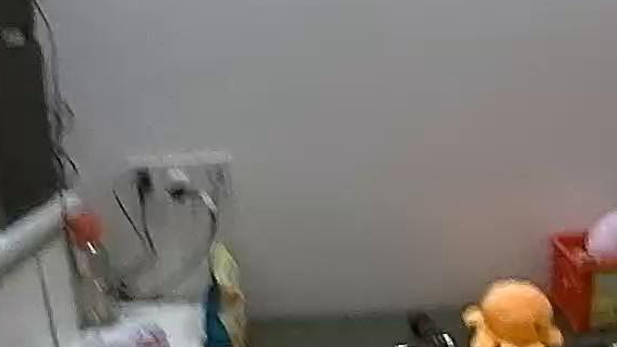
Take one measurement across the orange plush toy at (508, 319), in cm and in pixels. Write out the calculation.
Physical span ≈ 16.7 cm
Edge pixels: (471, 330), (550, 308)
Span in pixels = √((550 − 471)² + (330 − 308)²) = 82 px
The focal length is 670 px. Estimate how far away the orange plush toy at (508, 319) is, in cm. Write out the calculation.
Depth = focal length × physical span / span in pixels = 670 × 16.7 / 82 = 136.5 cm
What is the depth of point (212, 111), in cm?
148.9
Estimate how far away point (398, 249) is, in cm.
154.6
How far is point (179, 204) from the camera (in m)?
1.507
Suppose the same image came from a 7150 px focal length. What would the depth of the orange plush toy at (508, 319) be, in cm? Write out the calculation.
Depth = focal length × physical span / span in pixels = 7150 × 16.7 / 82 = 1456.2 cm
